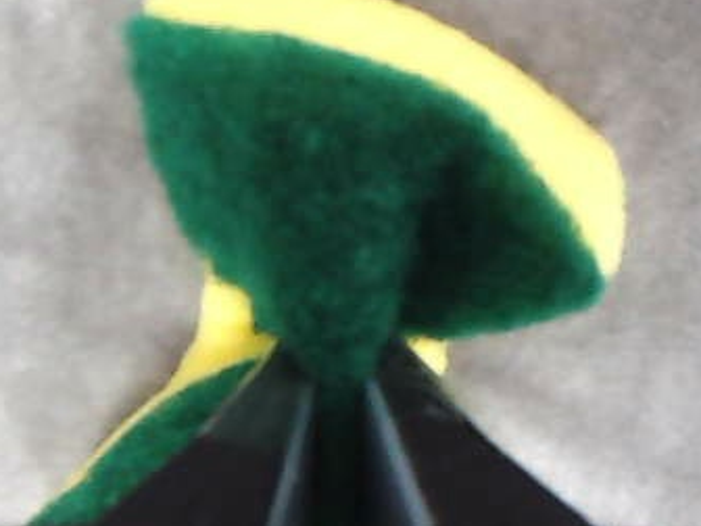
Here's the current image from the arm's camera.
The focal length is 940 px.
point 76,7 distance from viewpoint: 0.132 m
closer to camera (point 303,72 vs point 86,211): point 303,72
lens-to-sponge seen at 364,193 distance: 0.116 m
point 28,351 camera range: 0.147 m
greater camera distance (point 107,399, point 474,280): point 107,399
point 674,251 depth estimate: 0.134 m
